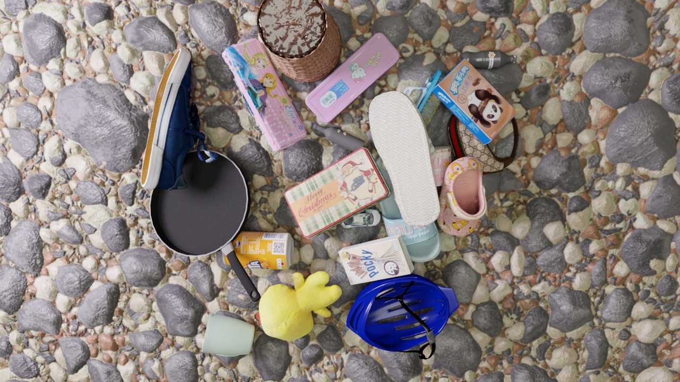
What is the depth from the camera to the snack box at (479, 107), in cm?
95.4
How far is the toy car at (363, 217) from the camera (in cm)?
105.2
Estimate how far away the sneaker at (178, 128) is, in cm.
100.6
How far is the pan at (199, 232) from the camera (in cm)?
100.9
